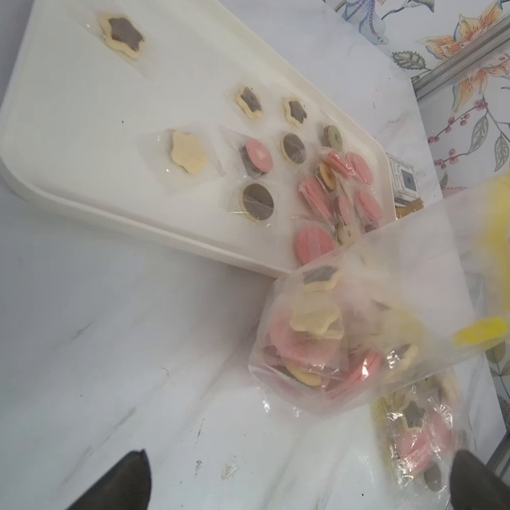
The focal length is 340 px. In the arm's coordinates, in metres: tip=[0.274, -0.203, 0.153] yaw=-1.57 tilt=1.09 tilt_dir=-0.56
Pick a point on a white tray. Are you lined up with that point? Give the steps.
White tray: pixel (84, 109)
Spot straight below the gripper: (124, 449)
Error right in the image: about -0.060 m
Error up in the image: about 0.185 m
Image right, in the arm's axes = (cos(yaw), sin(yaw)) = (cos(-1.57), sin(-1.57)) = (0.001, -1.000)
Image up, in the arm's axes = (-sin(yaw), cos(yaw)) = (1.000, 0.001)
Move = error right * image right + error up * image up = -0.060 * (0.001, -1.000) + 0.185 * (1.000, 0.001) = (0.185, 0.060) m
Goal = tip + move = (0.274, -0.203) + (0.185, 0.060) = (0.459, -0.143) m
Length of the move = sqrt(0.185^2 + 0.060^2) = 0.194 m
Lined up (within 0.02 m)? 0.194 >= 0.02, so no
